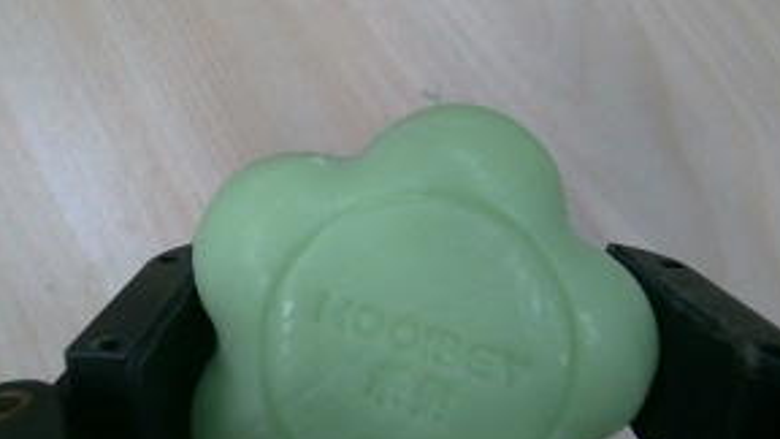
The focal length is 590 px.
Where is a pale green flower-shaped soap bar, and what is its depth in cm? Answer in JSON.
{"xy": [434, 361], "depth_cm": 6.8}
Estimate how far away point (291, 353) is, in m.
0.070
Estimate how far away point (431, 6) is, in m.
0.153
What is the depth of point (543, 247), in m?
0.071
